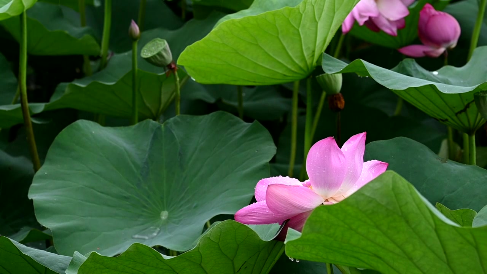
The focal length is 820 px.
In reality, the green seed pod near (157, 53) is 0.07 m wide.
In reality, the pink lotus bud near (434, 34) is 0.12 m wide.
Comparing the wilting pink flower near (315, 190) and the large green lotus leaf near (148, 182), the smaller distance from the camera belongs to the wilting pink flower.
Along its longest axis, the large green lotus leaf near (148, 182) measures 0.48 m.
